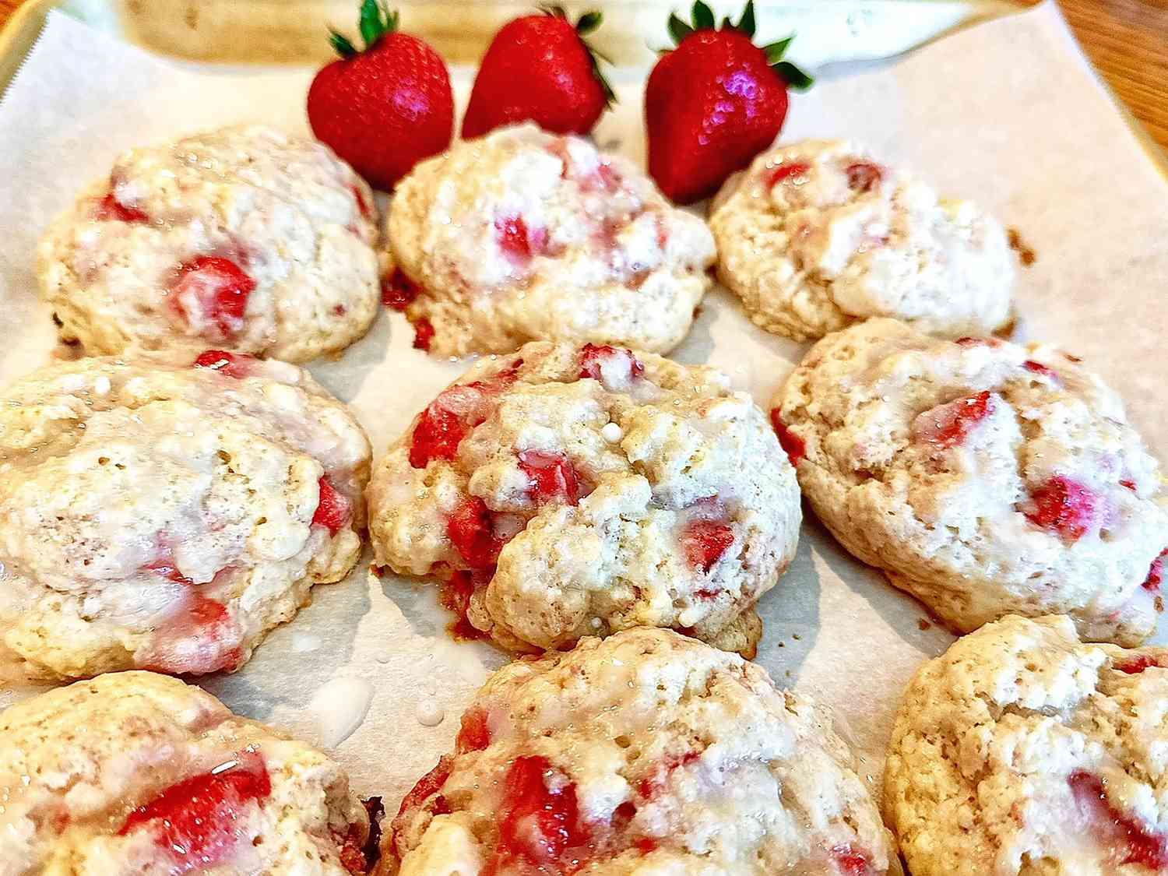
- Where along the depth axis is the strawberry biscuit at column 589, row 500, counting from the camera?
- 23.8 cm from the camera.
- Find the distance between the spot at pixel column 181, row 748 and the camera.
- Somewhere near 21.6 cm.
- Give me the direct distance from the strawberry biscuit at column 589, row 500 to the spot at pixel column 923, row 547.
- Just about 6.7 cm.
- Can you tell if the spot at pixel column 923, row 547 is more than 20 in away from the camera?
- no
